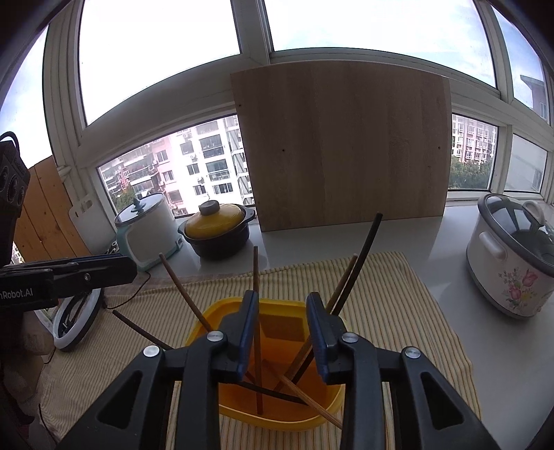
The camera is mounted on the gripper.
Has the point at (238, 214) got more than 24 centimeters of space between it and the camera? Yes
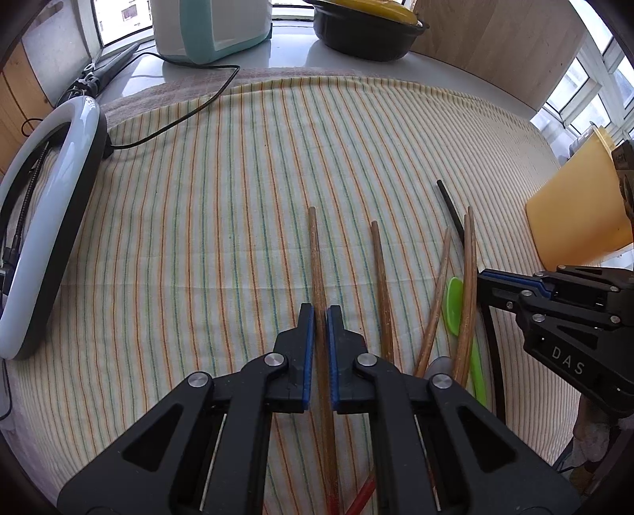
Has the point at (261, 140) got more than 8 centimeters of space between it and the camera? Yes
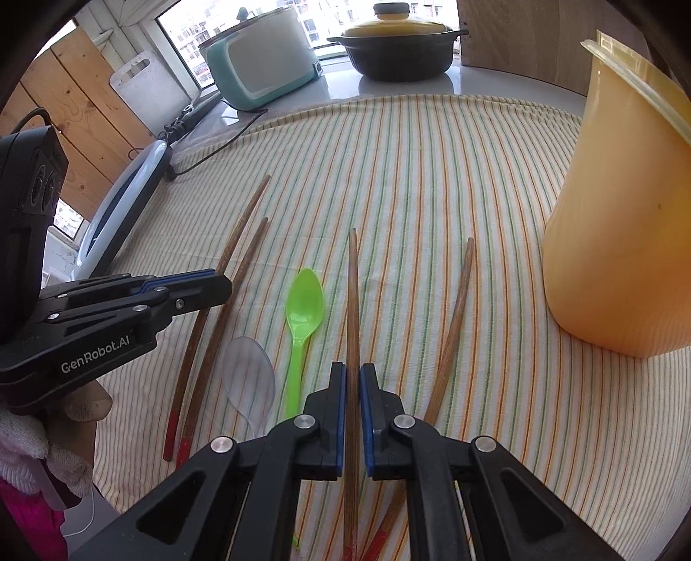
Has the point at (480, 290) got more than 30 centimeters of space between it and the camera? No
